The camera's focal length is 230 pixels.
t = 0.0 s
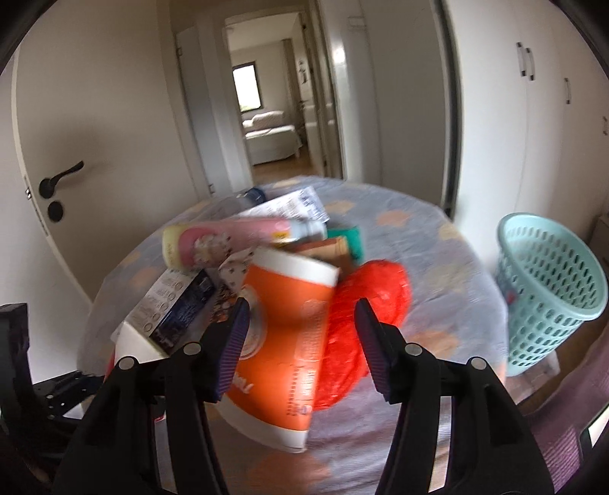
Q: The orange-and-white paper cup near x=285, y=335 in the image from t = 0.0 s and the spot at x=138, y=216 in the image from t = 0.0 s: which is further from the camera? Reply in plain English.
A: Of the orange-and-white paper cup near x=285, y=335 in the image from t = 0.0 s and the spot at x=138, y=216 in the image from t = 0.0 s, the one farther from the camera is the spot at x=138, y=216 in the image from t = 0.0 s.
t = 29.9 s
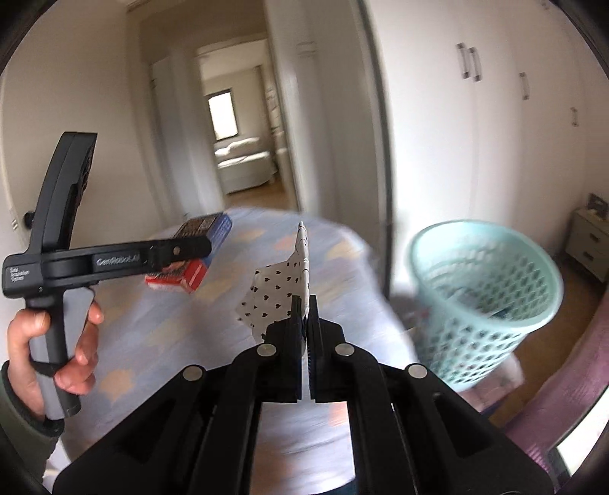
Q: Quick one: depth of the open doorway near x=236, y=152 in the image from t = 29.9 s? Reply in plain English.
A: The camera is separated from the open doorway near x=236, y=152 in the image from t = 29.9 s by 166 in.
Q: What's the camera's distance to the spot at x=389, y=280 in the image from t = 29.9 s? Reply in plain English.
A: The camera sees the spot at x=389, y=280 in the image from t = 29.9 s at a depth of 29 in.
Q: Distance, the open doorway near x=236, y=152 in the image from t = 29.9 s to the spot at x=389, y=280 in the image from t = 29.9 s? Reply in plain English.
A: The distance of the open doorway near x=236, y=152 in the image from t = 29.9 s from the spot at x=389, y=280 in the image from t = 29.9 s is about 169 in.
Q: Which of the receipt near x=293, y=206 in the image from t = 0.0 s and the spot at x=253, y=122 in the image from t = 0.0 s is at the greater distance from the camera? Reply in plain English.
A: Seen from the camera, of the receipt near x=293, y=206 in the image from t = 0.0 s and the spot at x=253, y=122 in the image from t = 0.0 s the further one is the spot at x=253, y=122 in the image from t = 0.0 s.
